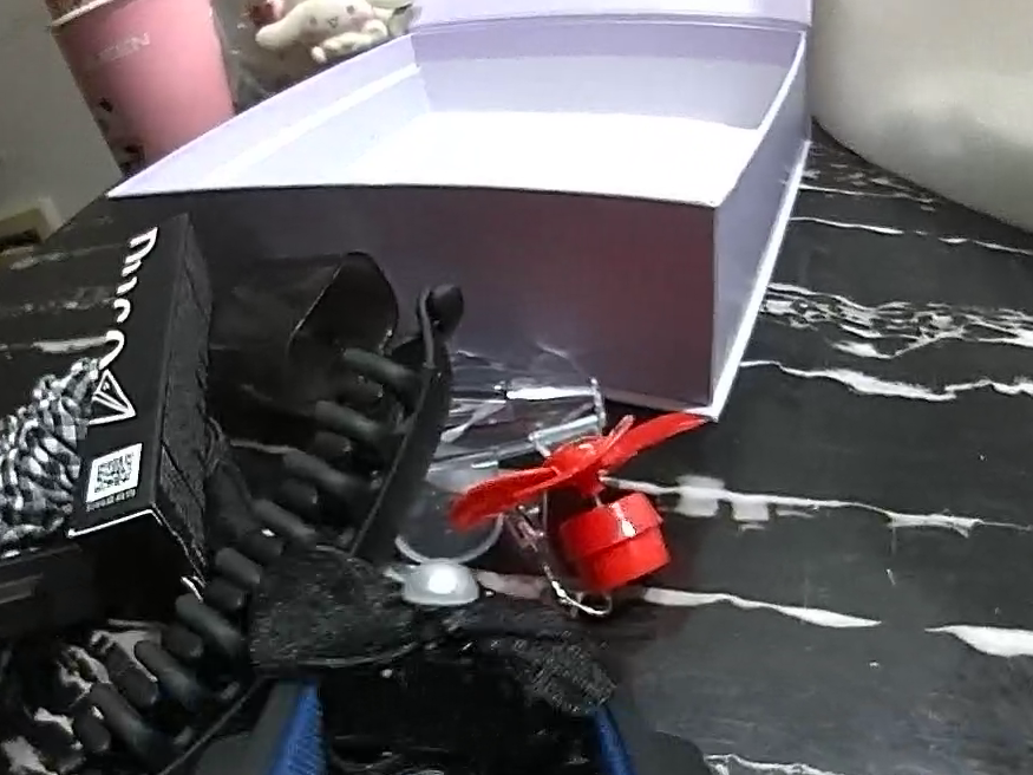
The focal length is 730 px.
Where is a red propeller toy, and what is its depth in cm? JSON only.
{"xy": [615, 542], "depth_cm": 13.2}
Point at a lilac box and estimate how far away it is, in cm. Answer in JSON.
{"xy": [582, 142], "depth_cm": 32.0}
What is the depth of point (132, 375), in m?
0.14
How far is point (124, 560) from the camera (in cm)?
12.2
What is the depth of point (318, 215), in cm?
19.5
